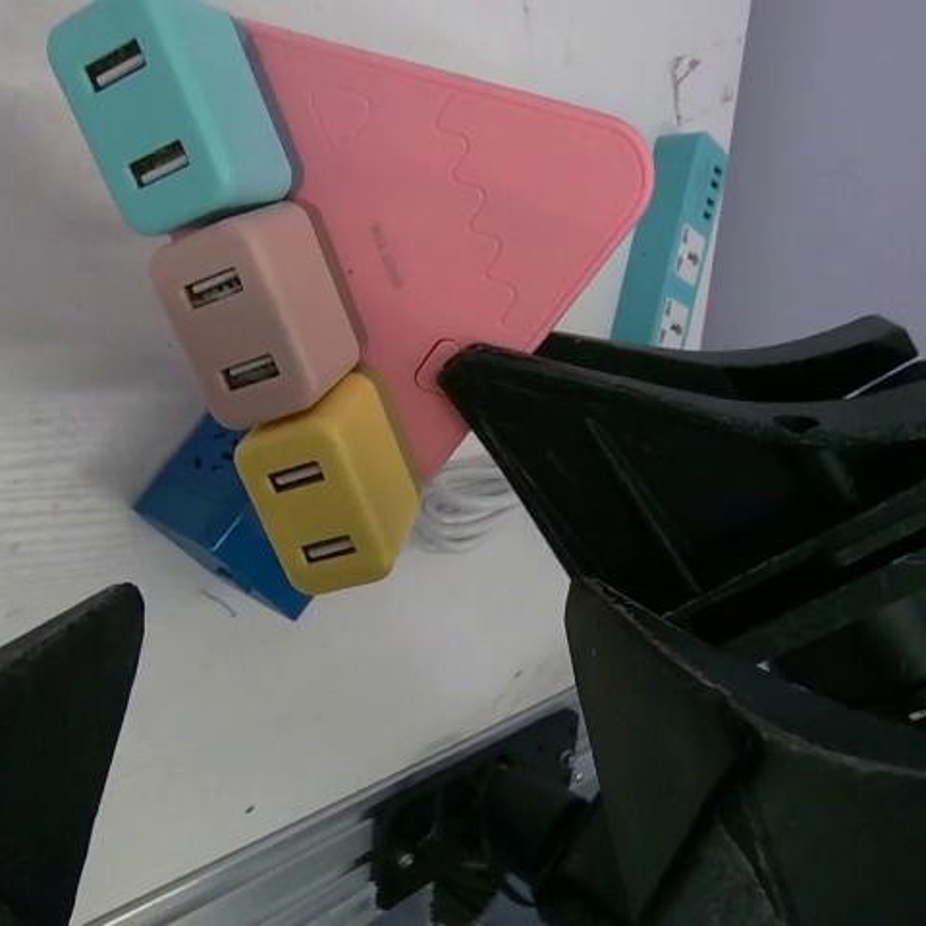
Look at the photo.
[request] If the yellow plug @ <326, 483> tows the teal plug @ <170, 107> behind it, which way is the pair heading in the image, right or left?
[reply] Right
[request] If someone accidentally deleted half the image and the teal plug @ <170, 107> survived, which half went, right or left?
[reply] Right
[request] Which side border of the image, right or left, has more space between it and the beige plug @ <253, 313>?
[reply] Right
